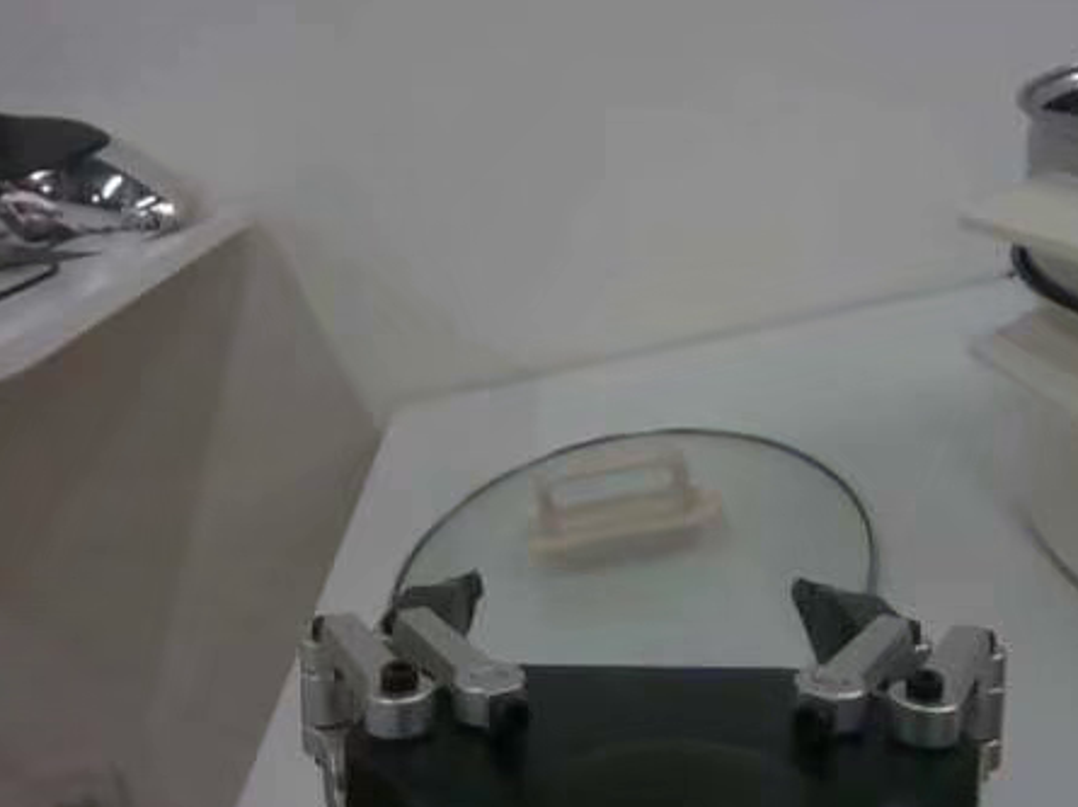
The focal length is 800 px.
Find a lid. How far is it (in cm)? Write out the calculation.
Position in the image: (640, 541)
Edges: (423, 542), (871, 551)
Size in the image = sqrt((871 - 423)^2 + (551 - 542)^2) = 448 px
Physical size: about 27.9 cm
Distance = focal length * physical size / size in the image = 800 * 27.9 / 448 = 49.8 cm
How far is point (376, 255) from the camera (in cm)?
68.4
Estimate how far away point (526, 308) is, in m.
0.713
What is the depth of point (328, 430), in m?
0.749
